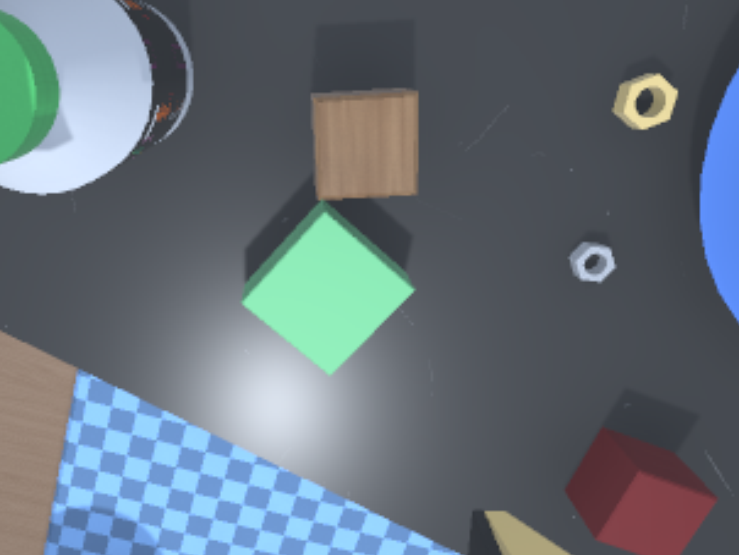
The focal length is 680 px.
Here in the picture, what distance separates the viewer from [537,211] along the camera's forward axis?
26.2cm

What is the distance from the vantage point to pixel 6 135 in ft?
0.378

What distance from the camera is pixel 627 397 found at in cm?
29.0

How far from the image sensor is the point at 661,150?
260 mm

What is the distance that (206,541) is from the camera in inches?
11.53

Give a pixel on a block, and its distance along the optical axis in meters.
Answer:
(326, 287), 0.237 meters

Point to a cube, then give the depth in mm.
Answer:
[639, 497], 265 mm

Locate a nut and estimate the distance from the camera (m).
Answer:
(598,270), 0.267 m

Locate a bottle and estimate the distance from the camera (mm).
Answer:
(20, 86), 113 mm

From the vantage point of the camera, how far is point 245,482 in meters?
0.286

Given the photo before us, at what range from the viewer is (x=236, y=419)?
0.274 metres

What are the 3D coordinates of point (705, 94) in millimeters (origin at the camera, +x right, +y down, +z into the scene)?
(114, -64, 256)

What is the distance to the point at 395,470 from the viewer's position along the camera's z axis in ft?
0.948
